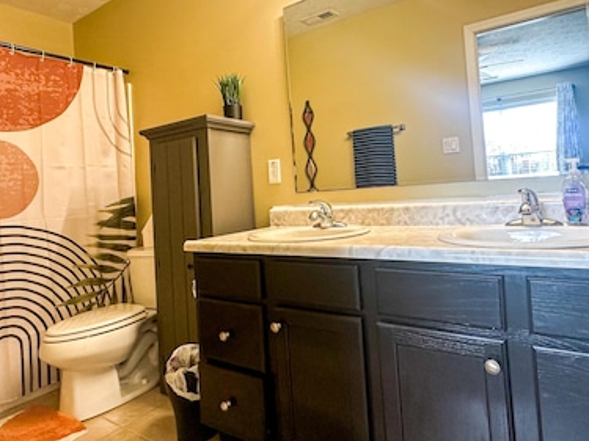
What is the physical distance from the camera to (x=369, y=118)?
1.68 m

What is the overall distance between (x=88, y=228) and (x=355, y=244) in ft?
6.05

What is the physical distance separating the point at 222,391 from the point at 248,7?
1792 mm

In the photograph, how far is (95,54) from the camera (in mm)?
2812

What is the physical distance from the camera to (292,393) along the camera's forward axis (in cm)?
139

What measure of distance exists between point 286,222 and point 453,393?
1.06 metres

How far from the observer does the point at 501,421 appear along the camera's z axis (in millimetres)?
1017

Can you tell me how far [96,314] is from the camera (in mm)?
2152

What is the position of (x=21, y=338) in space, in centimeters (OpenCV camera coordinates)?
(-144, 60, 223)

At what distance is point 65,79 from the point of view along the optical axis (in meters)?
2.29

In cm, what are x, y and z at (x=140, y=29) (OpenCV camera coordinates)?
(-99, -125, 249)

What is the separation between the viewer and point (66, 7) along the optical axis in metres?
2.67

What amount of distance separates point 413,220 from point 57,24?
9.63 feet

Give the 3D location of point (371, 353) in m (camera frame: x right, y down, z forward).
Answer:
(0.23, 0.38, 1.21)

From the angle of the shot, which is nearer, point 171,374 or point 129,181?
point 171,374

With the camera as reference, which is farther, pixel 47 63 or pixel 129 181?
pixel 129 181

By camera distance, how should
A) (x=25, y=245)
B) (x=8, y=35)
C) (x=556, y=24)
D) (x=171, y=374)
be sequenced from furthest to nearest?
1. (x=8, y=35)
2. (x=25, y=245)
3. (x=171, y=374)
4. (x=556, y=24)

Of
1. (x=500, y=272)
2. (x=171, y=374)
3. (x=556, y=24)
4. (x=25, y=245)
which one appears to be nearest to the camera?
(x=500, y=272)

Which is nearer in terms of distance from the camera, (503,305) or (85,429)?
(503,305)

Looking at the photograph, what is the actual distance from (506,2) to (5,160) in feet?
8.03

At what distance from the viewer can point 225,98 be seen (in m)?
2.03

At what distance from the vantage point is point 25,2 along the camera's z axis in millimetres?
2564

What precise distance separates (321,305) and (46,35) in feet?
9.45
